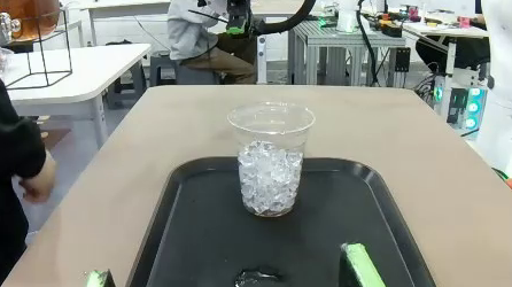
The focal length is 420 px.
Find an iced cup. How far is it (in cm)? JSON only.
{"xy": [268, 141], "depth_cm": 39.2}
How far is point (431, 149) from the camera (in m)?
0.589
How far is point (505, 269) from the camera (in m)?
0.335
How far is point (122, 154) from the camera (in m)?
0.610
